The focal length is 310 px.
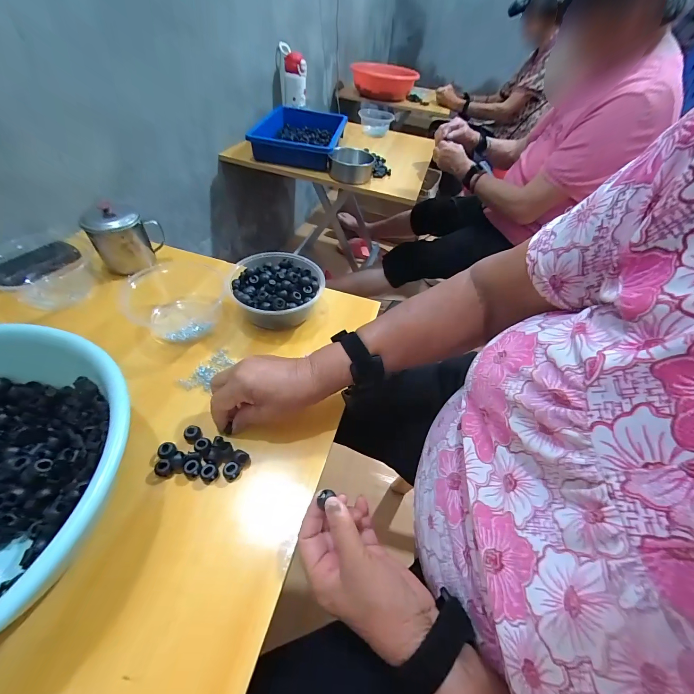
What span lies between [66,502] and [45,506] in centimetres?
4.6

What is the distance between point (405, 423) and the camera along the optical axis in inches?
18.44

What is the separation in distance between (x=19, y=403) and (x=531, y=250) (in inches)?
20.98

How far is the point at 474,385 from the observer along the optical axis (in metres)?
0.255

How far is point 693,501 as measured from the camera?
5.16 inches

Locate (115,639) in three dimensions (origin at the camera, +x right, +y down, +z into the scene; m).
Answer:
(-0.186, 0.234, 0.251)

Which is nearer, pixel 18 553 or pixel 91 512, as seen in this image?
pixel 91 512

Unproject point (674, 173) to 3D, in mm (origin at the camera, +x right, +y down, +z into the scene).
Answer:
(181, -96, 173)

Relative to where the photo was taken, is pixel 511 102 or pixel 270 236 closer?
pixel 270 236

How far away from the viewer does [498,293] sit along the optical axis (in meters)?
0.299

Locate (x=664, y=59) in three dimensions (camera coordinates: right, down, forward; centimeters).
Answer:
(66.3, -60.0, 65.3)

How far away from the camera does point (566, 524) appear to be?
17.7 centimetres

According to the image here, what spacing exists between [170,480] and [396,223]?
1385mm

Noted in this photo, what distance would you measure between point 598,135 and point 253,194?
1019 millimetres

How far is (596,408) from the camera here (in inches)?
6.62

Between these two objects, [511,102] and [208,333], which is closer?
[208,333]

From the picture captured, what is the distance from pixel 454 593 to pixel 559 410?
0.185 metres

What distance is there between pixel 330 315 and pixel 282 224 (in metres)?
1.056

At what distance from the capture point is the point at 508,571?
7.60 inches

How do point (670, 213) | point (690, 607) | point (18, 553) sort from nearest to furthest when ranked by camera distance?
1. point (690, 607)
2. point (670, 213)
3. point (18, 553)

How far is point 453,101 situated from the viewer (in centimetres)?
163.1

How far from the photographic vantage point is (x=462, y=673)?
0.212 meters

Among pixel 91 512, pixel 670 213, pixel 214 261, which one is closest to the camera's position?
pixel 670 213
